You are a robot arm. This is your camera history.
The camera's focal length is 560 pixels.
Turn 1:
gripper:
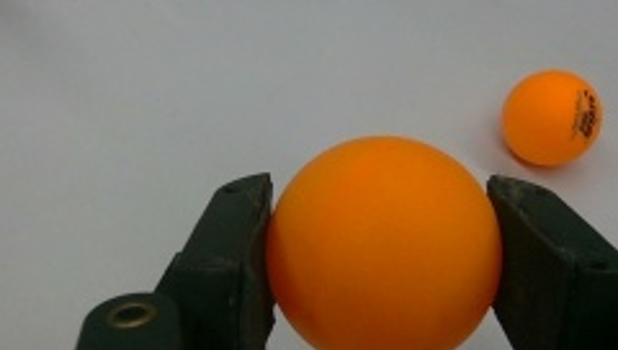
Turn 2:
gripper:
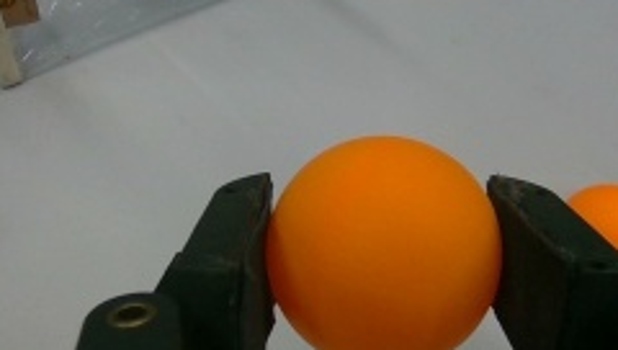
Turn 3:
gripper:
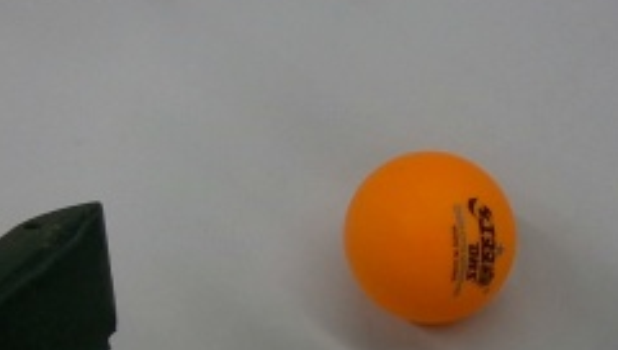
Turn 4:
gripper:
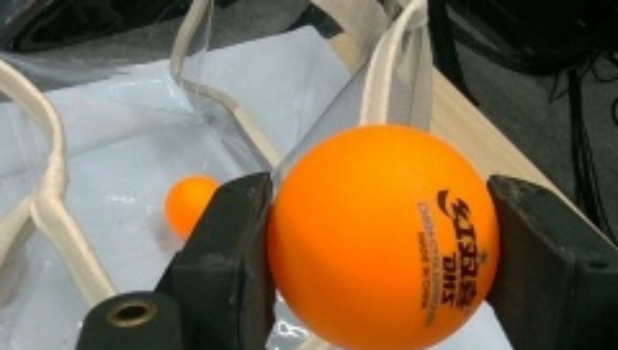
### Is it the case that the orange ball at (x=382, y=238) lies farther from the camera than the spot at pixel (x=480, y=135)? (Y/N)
N.

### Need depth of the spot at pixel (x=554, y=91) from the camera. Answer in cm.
152.3 cm.

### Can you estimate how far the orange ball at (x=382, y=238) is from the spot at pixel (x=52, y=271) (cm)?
31.0 cm.

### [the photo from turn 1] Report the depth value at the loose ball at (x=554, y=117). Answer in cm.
21.5 cm.

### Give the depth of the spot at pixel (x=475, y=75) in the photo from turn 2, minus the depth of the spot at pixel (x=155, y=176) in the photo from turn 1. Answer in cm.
7.5 cm.

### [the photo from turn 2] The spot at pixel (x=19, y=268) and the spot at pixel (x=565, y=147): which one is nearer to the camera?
The spot at pixel (x=19, y=268).

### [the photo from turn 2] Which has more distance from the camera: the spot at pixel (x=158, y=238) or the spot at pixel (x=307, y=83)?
The spot at pixel (x=307, y=83).

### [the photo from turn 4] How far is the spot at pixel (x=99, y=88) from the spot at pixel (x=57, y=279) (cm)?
15.7 cm.

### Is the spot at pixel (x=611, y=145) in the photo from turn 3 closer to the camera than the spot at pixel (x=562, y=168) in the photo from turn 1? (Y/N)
Y.

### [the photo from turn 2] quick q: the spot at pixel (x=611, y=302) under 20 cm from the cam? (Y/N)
Y.

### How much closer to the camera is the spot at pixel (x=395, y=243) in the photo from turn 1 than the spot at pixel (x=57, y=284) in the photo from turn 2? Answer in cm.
15.1 cm.

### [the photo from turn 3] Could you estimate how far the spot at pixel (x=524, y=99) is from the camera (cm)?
17.4 cm.

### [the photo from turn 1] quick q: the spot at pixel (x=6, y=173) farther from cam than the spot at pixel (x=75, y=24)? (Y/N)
N.

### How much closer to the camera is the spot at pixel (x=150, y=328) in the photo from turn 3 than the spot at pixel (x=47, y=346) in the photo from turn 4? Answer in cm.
16.7 cm.

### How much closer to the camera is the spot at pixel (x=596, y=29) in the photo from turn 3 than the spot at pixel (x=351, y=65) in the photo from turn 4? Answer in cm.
30.4 cm.

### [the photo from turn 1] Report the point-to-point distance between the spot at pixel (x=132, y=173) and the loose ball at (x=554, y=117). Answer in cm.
16.9 cm.

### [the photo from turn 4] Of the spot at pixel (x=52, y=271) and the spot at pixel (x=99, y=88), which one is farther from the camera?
The spot at pixel (x=99, y=88).

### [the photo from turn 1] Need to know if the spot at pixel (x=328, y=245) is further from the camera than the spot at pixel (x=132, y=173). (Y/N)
N.

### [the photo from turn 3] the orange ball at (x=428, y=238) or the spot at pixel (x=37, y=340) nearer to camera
The spot at pixel (x=37, y=340).

